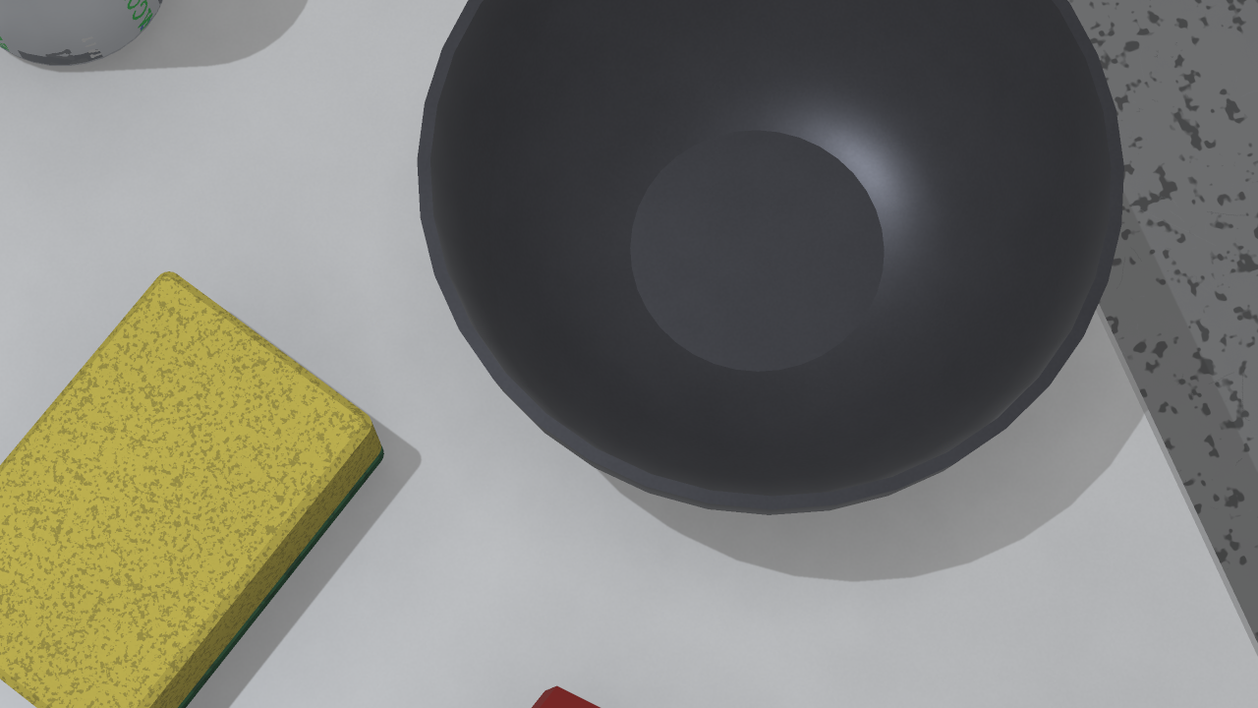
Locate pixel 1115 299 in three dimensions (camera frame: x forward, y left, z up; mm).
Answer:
(1375, -274, 31)

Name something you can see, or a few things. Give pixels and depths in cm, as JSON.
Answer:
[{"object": "bowl", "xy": [771, 230], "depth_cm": 61.3}]

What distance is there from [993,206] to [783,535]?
0.096m

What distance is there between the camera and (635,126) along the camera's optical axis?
0.617 metres

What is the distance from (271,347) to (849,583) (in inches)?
5.90

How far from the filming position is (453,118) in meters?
0.571

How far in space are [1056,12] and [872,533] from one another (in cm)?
13.2

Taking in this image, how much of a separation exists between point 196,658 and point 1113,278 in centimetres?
90.4

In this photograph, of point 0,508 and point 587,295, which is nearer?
point 0,508

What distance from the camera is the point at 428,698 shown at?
23.01 inches

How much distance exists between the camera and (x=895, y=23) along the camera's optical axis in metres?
0.606

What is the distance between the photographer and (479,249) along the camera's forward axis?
580 millimetres

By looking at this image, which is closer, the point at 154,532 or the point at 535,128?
the point at 154,532

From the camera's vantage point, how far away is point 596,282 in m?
0.606

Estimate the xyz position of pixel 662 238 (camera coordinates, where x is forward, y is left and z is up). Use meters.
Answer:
(0.612, -0.009, 0.029)

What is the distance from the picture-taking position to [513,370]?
561 millimetres

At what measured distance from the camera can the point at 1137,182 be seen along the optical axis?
1.394 m
